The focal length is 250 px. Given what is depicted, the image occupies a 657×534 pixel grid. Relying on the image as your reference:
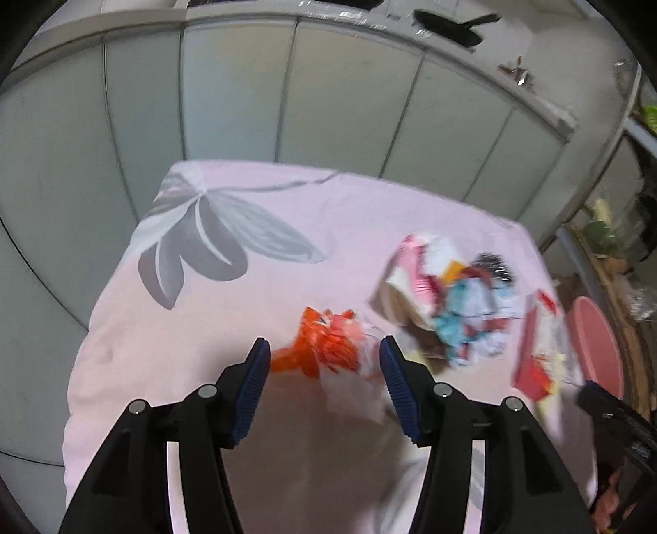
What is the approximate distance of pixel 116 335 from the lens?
0.130 metres

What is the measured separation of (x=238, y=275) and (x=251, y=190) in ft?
0.337

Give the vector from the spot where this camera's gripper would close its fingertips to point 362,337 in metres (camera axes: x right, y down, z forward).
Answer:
(0.019, -0.004, 0.000)

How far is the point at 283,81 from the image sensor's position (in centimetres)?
61.2

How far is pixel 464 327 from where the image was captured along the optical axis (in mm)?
144

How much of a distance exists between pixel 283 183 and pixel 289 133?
66.4 centimetres

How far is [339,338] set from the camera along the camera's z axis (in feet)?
0.415

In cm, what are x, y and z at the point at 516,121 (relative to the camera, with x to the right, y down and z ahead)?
(72.1, -59.8, 61.3)

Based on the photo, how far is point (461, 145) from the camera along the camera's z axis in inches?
29.61

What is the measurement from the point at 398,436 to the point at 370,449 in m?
0.021

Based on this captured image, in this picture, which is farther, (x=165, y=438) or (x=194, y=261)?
(x=194, y=261)

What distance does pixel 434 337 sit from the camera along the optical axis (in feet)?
0.611

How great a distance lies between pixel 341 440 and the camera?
0.132 metres

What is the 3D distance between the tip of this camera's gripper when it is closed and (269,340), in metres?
0.048

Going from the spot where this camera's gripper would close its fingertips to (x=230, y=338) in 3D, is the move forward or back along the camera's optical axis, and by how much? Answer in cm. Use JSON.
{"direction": "forward", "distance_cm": 2.5}

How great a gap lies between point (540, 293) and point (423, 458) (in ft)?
0.783

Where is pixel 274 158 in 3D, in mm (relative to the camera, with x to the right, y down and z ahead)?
(-191, -448, 851)

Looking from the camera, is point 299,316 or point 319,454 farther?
point 299,316

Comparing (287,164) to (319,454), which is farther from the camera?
(287,164)

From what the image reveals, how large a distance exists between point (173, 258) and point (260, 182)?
0.405 ft

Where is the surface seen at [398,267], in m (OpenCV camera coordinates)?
(0.049, -0.008, 0.169)

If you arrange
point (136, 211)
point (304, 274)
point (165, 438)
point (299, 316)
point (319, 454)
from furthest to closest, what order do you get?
point (136, 211)
point (304, 274)
point (299, 316)
point (319, 454)
point (165, 438)

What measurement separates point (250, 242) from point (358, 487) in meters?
0.198

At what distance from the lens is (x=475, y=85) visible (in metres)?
0.550

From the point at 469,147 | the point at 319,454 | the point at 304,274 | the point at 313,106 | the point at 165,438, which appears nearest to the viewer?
the point at 165,438

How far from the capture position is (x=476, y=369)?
180 mm

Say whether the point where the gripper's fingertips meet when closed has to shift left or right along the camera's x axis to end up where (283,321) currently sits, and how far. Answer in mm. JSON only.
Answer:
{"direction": "left", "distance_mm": 29}
